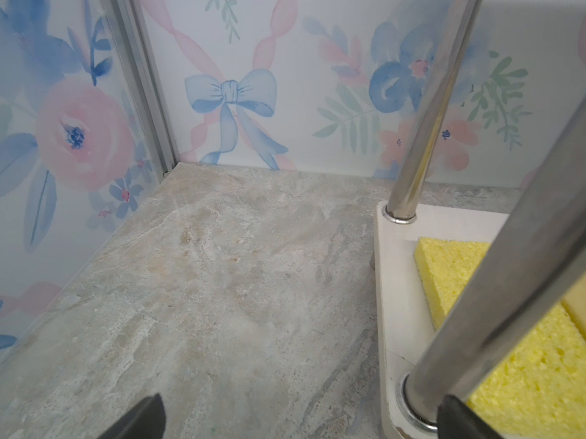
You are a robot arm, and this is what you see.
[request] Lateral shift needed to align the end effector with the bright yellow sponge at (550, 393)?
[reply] right by 121mm
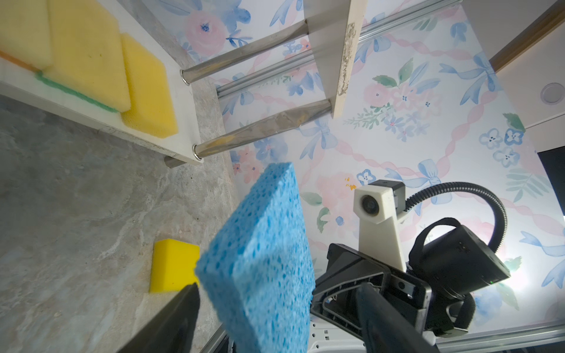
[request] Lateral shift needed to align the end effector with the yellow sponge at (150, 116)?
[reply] left by 161mm
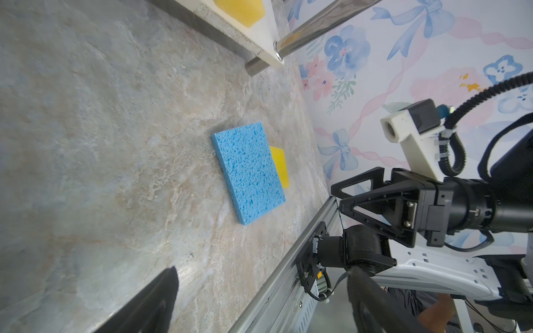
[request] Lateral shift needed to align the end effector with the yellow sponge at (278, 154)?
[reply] right by 34mm
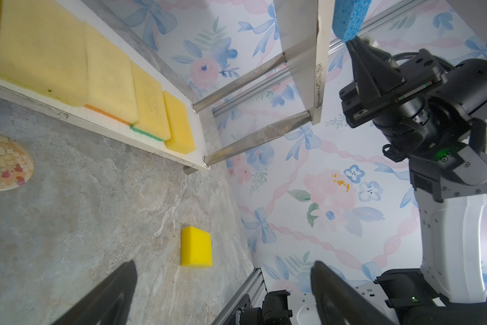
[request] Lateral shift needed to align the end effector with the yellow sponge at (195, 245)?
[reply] left by 55mm
